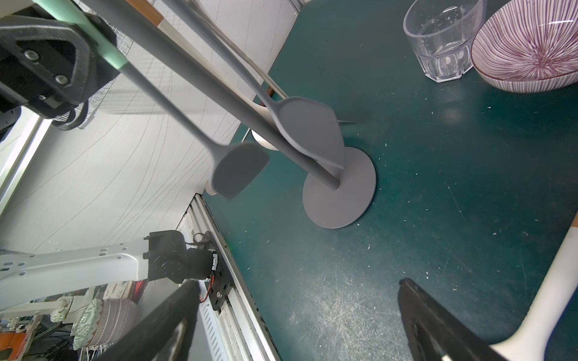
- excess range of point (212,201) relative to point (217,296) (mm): 202
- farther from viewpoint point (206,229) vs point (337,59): point (206,229)
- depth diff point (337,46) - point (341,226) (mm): 189
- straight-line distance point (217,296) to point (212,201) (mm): 279
